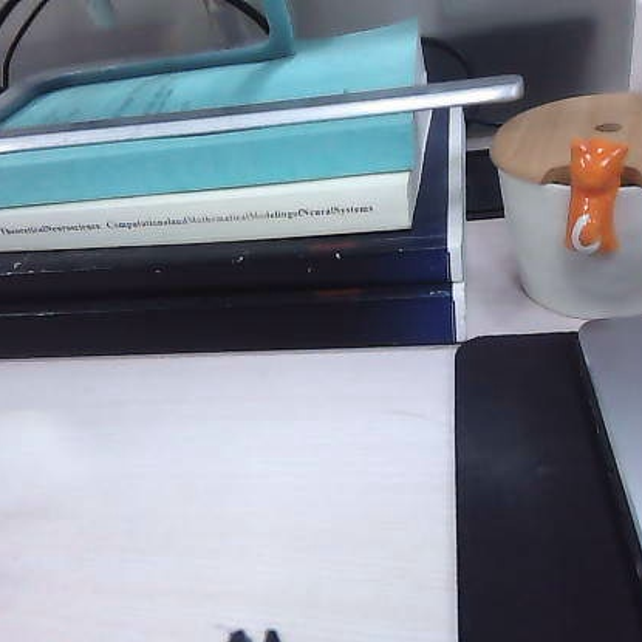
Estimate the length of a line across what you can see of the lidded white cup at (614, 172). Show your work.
Real size ≈ 10.9 cm
Edge pixels: (608, 95), (626, 314)
Size in the image = √((626 − 608)² + (314 − 95)²) = 220 px
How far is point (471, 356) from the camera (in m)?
0.343
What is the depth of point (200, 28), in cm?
49.0
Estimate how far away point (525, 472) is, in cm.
28.2
